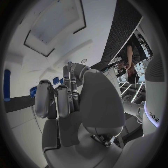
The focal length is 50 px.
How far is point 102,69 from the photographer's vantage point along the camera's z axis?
56.6cm

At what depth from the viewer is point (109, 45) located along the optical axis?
0.14 meters

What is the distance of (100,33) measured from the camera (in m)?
0.08

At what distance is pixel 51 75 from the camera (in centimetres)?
13.5

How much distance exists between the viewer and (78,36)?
69mm

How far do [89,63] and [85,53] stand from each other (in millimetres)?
78

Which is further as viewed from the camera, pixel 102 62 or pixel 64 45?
pixel 102 62

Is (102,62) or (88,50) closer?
(88,50)

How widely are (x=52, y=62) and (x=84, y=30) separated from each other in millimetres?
87

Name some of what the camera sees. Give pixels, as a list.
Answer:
- recessed rectangular pocket (56, 24)

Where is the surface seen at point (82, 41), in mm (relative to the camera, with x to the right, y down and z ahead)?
(-2, -69, 81)

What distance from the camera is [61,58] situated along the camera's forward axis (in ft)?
0.32

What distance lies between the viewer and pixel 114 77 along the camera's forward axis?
1.16 meters

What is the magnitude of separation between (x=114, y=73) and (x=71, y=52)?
1432 millimetres

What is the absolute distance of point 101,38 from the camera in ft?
0.30

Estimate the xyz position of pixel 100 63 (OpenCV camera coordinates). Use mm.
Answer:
(128, -111, 309)
